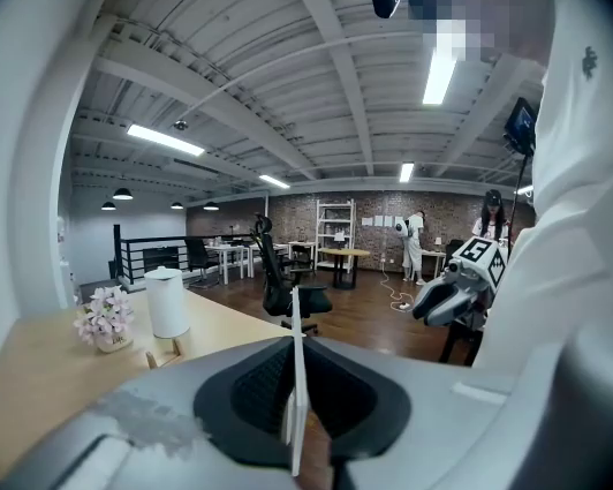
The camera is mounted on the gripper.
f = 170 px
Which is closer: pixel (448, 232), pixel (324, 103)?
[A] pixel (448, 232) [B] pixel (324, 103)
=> B
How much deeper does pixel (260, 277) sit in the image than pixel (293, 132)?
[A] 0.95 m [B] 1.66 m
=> A
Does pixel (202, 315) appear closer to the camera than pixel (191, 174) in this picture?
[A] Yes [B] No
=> A
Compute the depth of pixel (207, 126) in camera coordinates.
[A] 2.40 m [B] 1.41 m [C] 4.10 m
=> A
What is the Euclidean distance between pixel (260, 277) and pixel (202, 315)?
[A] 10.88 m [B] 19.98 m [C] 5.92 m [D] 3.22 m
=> D
